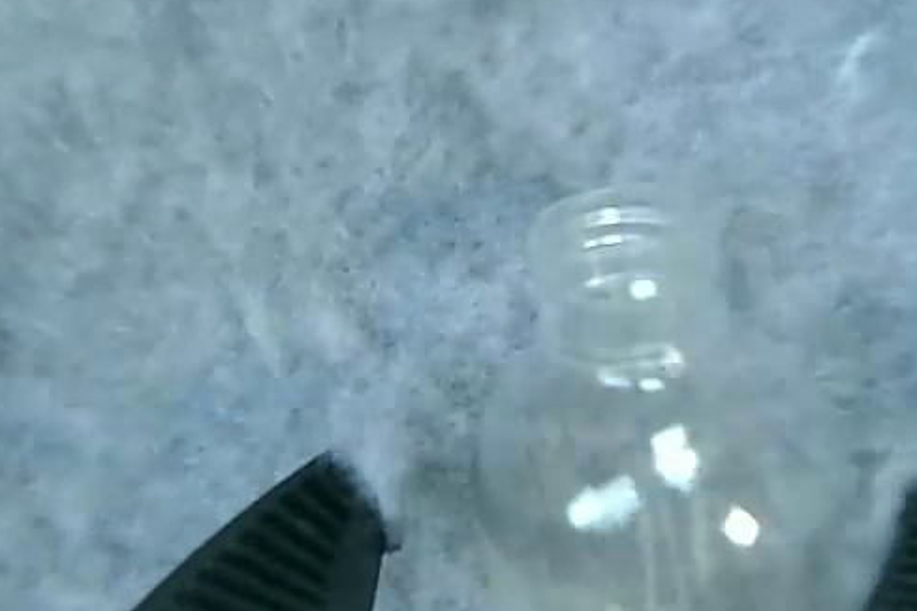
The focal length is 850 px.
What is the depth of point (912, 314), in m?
0.110
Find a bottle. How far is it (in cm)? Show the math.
Location: (666, 529)
Edge pixels: (476, 490), (836, 468)
Span in the image = √((836 - 476)² + (490 - 468)²) = 361 px
Physical span ≈ 5.0 cm
Depth = focal length · physical span / span in the image = 850 · 5.0 / 361 = 11.8 cm
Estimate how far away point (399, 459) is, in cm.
12.1
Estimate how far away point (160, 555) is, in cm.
13.0
